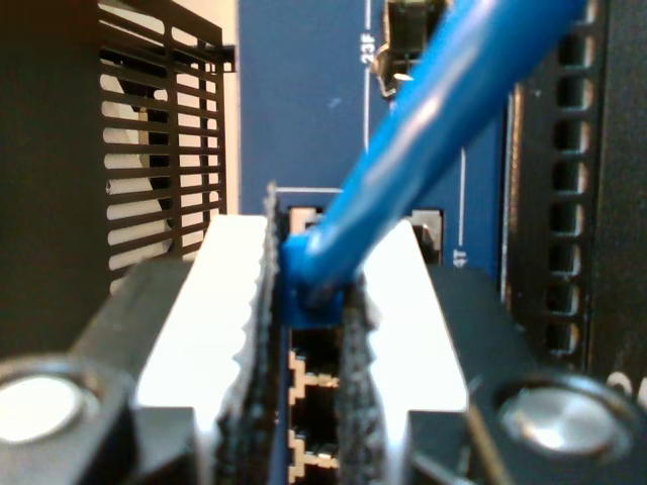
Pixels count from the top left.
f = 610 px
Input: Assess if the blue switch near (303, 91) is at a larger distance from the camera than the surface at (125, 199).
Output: No
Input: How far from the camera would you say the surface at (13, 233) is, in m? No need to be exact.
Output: Its depth is about 0.30 meters.
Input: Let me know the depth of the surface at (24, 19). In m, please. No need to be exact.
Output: 0.30 meters, roughly.
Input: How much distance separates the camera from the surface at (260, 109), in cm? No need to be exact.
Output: Roughly 11 centimeters from the viewpoint.
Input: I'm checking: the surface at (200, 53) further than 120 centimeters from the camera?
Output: No
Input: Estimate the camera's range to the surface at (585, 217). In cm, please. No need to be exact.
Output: Somewhere near 9 centimeters.
